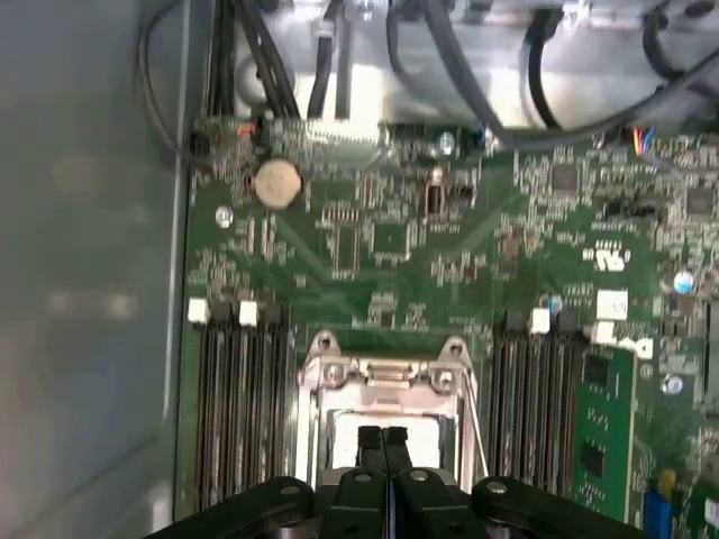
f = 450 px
Can I get the width of the coin battery? I need it in metres. Tell me briefly.
The coin battery is approximately 0.020 metres in width.

